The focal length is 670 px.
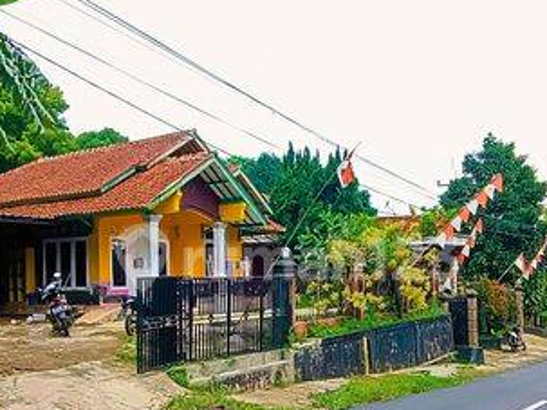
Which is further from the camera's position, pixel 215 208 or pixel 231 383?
pixel 215 208

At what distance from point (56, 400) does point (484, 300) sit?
2185cm

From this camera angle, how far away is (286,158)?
33.4 m

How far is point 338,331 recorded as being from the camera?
16929 millimetres

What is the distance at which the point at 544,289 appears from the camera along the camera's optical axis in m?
36.4

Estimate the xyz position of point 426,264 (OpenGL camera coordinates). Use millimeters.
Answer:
(6024, -2379, -25867)

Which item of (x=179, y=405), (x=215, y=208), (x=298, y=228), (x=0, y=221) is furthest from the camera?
(x=298, y=228)

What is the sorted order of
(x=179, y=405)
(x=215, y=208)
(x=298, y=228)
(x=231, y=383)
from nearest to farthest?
(x=179, y=405)
(x=231, y=383)
(x=215, y=208)
(x=298, y=228)

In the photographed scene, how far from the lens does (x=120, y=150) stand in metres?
25.3

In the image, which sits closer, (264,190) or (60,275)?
(60,275)

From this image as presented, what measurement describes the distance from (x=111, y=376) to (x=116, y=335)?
15.4 ft

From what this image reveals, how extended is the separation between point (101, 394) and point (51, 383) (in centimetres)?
96

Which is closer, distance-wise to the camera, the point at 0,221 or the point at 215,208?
the point at 0,221

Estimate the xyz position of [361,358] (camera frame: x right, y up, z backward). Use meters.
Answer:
(2.28, -3.98, -16.86)

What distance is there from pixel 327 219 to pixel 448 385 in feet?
30.0

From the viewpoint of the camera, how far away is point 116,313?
19199 mm

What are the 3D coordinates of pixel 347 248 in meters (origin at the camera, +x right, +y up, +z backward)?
(2.25, -1.35, -20.13)

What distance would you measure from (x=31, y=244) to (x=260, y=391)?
1280cm

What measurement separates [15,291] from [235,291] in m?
11.8

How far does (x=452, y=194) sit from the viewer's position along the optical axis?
34316 mm

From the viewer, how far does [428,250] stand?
25.3 metres

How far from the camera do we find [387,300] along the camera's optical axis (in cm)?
2095

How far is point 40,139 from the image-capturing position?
110ft
